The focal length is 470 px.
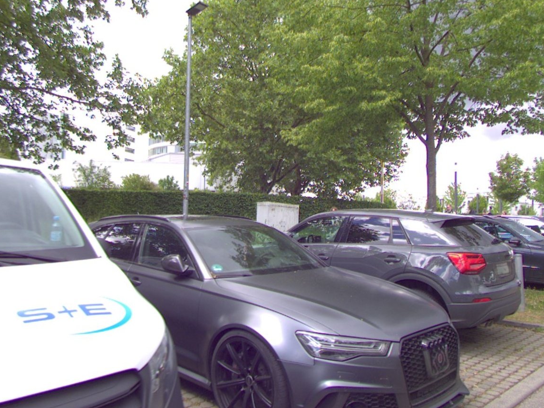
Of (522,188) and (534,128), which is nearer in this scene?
(534,128)

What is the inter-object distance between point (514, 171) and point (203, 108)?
20.6m

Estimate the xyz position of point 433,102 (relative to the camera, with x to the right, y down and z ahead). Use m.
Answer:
(2.96, -1.80, 9.04)

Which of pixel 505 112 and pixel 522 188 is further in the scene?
pixel 522 188

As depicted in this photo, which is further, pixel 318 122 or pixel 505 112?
pixel 505 112

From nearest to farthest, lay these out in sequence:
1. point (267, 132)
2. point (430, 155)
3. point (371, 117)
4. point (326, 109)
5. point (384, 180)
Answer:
point (326, 109) → point (430, 155) → point (371, 117) → point (267, 132) → point (384, 180)

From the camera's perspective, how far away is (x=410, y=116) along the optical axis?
31.5ft

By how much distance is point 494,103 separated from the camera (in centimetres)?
939

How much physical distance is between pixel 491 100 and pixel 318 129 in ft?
10.7

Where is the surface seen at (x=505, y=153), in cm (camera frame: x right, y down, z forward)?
(1465, -304, 3142)

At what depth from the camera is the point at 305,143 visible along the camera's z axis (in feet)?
32.3

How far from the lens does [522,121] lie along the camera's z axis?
9.40m

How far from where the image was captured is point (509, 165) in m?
31.3

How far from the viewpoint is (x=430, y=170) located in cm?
900

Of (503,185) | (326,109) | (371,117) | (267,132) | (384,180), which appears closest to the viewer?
(326,109)

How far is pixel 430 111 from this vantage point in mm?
9039

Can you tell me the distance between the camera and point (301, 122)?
10.0 meters

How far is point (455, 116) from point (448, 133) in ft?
3.90

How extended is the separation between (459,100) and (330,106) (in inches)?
129

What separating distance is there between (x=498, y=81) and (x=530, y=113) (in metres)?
2.23

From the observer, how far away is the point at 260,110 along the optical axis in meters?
20.1

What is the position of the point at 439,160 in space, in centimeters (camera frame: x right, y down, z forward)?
(306, -76, 906)

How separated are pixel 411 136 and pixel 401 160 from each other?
80.9 feet
